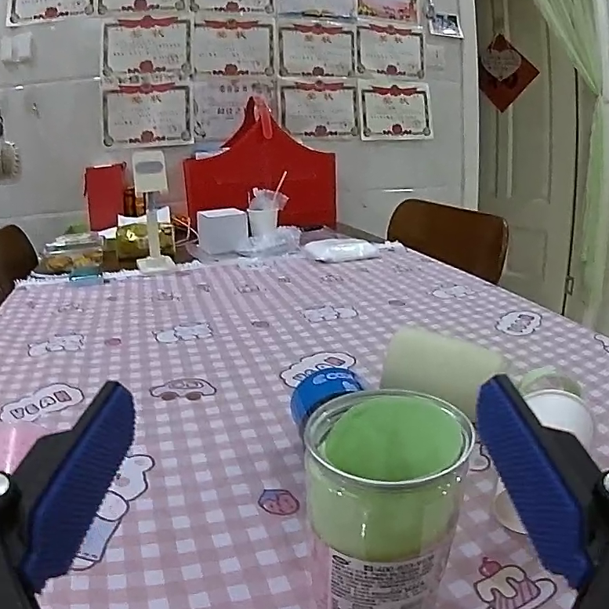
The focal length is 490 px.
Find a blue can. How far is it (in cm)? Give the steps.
Location: (331, 382)
Opposite edges: (291, 414), (352, 370)
Span in the image = √((352 - 291)² + (414 - 370)²) = 75 px
True span ≈ 5.9 cm
Distance = focal length · true span / span in the image = 490 · 5.9 / 75 = 38.5 cm
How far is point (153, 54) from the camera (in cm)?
131.2
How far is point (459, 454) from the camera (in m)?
0.174
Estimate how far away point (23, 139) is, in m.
1.237
